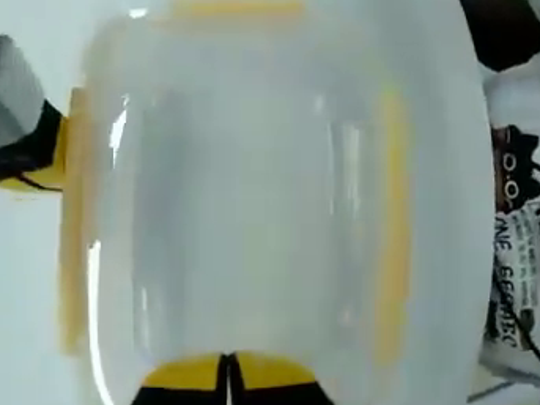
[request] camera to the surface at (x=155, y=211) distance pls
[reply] approximately 19.7 centimetres
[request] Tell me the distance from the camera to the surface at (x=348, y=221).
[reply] approximately 21.0 centimetres
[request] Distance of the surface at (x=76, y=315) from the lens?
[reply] approximately 18.7 centimetres
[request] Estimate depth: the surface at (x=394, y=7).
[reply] approximately 22.5 centimetres
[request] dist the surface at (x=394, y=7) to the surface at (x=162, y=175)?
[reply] approximately 22.5 centimetres
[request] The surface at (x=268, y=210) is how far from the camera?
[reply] approximately 20.5 centimetres
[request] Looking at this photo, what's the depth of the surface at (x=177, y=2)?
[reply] approximately 20.6 centimetres
